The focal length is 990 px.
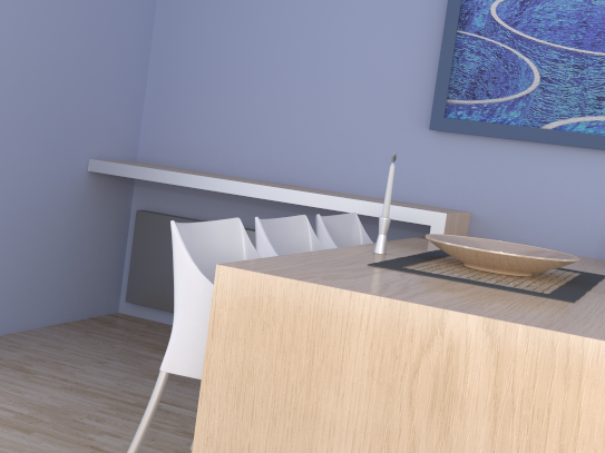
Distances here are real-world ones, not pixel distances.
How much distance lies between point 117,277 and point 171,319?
0.38m

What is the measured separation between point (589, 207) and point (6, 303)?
8.71ft

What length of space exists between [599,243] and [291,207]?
4.79ft

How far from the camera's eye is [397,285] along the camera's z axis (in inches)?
103

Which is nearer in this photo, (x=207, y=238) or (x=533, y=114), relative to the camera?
(x=207, y=238)

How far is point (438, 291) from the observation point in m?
2.63

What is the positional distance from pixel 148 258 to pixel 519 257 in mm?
2586

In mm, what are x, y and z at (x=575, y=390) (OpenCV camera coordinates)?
(591, 356, 2223)

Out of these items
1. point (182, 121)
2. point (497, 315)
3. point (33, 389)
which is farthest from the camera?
point (182, 121)

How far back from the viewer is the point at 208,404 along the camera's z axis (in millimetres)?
2560

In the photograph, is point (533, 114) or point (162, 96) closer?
point (533, 114)

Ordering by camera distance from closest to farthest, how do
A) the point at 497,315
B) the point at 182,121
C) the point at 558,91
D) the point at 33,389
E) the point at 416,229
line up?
the point at 497,315
the point at 33,389
the point at 558,91
the point at 416,229
the point at 182,121

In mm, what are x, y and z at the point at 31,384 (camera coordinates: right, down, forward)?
(-1043, 611, 3744)

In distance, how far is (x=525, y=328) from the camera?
7.41 feet

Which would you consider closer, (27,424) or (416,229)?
(27,424)

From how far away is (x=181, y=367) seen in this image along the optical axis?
2765 millimetres

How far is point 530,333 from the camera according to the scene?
7.40 ft

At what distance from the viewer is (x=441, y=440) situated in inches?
91.9

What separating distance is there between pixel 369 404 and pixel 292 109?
278cm

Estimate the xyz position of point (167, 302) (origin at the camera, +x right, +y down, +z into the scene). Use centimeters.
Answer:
(-71, 40, 518)

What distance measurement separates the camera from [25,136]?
14.4ft

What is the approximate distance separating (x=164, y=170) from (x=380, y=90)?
1.11 metres

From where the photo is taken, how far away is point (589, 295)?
9.90ft
